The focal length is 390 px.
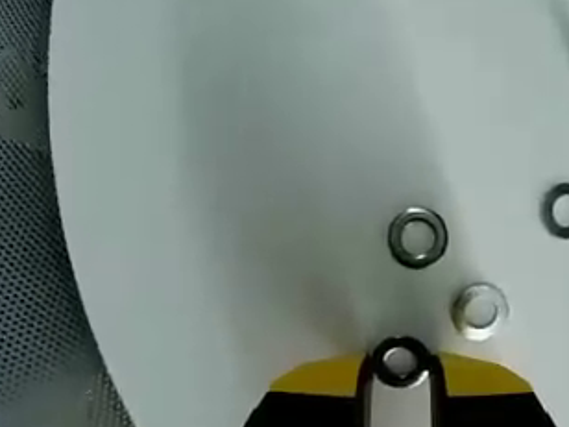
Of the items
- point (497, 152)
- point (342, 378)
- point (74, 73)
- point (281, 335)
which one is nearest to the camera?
point (342, 378)

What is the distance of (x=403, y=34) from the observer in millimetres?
122

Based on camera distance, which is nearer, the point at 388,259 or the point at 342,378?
the point at 342,378

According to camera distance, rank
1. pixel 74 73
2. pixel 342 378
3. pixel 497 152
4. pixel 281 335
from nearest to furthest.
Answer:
pixel 342 378 → pixel 497 152 → pixel 281 335 → pixel 74 73

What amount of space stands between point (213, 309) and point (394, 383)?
69 mm

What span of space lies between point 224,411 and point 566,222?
0.478 feet

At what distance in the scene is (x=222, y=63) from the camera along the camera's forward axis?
14.0 cm

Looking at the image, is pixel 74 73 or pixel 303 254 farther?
pixel 74 73

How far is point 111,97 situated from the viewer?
15.4cm

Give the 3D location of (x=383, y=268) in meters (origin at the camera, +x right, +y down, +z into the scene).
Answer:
(0.032, 0.018, 0.124)

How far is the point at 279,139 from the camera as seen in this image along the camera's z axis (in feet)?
0.44

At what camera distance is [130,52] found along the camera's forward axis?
15.2 centimetres

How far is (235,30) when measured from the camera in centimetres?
13.9

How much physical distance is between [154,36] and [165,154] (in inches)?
2.07

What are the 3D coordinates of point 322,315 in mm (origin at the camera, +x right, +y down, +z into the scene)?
(12, 34, 130)

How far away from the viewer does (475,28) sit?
11.5 centimetres

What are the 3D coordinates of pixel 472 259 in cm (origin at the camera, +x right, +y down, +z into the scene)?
(6.0, 1.6, 11.6)

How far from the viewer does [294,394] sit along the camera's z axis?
0.08 m

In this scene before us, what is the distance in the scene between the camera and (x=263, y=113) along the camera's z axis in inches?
5.31

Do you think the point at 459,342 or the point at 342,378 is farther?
the point at 459,342

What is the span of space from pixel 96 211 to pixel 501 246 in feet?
0.52

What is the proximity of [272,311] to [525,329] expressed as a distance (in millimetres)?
88

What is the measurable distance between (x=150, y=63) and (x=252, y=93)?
51 millimetres
